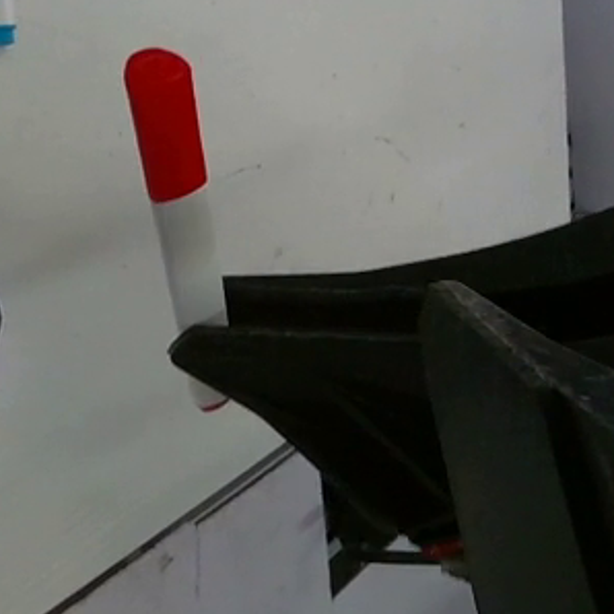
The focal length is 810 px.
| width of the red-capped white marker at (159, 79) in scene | 1cm |
